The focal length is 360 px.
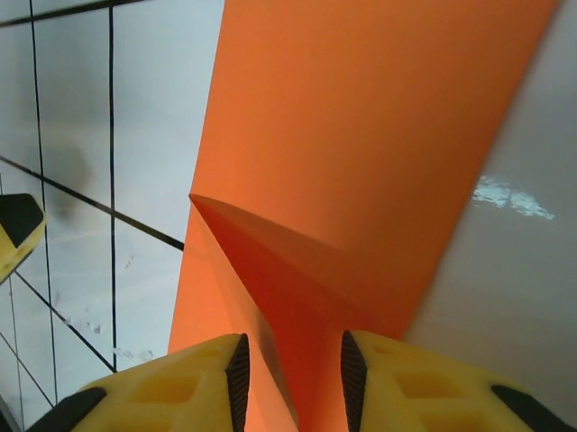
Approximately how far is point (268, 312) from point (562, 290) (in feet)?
0.28

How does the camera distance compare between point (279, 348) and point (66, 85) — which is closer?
point (279, 348)

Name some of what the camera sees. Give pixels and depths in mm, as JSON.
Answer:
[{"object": "paper", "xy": [361, 135], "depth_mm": 95}]

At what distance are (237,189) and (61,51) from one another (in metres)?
0.16

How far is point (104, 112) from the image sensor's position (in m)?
0.18

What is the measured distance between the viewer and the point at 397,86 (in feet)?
0.29

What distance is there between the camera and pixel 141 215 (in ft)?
0.56

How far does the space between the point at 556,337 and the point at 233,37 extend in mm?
122

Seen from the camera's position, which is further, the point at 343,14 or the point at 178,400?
the point at 343,14

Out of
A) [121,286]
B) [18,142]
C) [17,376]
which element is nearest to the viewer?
[121,286]

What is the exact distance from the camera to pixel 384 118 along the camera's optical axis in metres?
0.09

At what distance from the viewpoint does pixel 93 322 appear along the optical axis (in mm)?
224

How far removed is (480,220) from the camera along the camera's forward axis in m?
0.08

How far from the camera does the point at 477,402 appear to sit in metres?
0.06

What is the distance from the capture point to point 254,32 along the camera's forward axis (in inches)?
4.43

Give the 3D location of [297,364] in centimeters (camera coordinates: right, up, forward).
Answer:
(0.3, -4.9, 12.0)

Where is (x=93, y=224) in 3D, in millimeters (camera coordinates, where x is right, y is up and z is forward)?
(-113, -3, 205)

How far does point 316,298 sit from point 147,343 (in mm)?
117
